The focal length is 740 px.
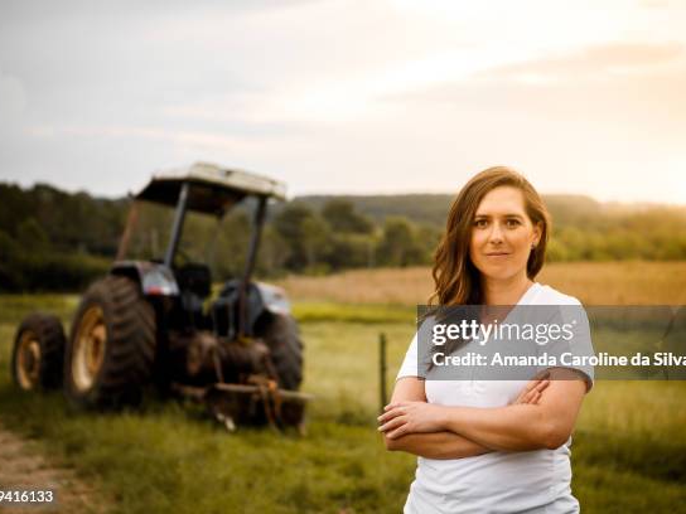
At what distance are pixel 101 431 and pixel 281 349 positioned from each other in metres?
1.78

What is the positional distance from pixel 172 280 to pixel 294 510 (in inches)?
114

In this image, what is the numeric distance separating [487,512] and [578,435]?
3.54 meters

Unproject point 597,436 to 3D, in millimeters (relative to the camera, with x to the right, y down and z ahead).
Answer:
(1665, 1177, 4805)

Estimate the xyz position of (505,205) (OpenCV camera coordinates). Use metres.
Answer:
(0.38, -0.12, 1.73)

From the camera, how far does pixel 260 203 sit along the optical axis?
22.2ft

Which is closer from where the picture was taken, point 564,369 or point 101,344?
point 564,369

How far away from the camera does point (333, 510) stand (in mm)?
3868

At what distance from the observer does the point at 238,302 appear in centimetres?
670

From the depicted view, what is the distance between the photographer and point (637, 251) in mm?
9505

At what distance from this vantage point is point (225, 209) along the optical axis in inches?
275

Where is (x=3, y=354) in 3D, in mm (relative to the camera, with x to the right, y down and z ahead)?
(-4427, 1273, 9609)

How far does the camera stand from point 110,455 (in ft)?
15.5

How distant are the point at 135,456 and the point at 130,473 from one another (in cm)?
26

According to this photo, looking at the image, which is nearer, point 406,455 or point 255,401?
point 406,455

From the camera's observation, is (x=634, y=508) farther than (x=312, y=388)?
No

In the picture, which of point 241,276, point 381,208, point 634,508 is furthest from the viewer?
point 381,208

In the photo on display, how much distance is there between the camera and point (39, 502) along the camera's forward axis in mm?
3937

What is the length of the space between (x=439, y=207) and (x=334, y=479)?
3.77 metres

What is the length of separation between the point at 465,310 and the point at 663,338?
1482 mm

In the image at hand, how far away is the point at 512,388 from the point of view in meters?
1.66

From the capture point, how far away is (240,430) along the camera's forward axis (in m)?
5.56

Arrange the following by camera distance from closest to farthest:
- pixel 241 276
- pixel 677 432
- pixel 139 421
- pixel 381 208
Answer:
pixel 677 432 → pixel 139 421 → pixel 241 276 → pixel 381 208
